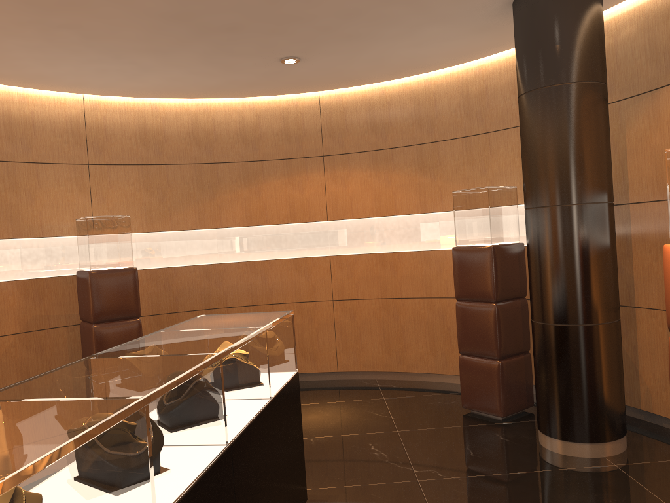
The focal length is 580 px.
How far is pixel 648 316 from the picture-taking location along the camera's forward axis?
15.0 feet

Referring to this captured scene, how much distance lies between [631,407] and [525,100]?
2659mm

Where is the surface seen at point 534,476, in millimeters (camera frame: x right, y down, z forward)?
(1314, 1478, 3815)

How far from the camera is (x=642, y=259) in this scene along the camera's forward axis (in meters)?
4.57

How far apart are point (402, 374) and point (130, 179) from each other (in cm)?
371

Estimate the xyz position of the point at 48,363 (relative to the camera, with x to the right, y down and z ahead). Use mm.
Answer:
(-2876, 1125, 5817)

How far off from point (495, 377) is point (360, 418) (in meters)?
1.26

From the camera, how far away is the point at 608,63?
15.6 ft

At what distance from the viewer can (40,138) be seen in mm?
5830

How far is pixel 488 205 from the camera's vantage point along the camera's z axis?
492 centimetres

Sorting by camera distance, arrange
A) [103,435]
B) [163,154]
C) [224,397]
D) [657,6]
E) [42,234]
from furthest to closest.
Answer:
[163,154] → [42,234] → [657,6] → [224,397] → [103,435]

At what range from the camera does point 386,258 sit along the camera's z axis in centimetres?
651

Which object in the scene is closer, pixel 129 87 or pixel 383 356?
pixel 129 87

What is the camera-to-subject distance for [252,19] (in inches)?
170

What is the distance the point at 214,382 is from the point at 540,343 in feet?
9.25

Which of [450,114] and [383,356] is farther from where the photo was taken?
[383,356]

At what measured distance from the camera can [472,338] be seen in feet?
16.7

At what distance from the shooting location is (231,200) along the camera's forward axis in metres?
6.69

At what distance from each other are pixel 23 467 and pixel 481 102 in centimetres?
545

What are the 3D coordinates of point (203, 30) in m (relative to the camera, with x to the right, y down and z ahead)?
(-1.01, -1.70, 4.47)

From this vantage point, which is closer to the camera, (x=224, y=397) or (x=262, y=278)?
(x=224, y=397)

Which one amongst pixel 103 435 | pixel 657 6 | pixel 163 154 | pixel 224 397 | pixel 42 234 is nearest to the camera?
pixel 103 435

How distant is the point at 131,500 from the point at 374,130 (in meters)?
5.41
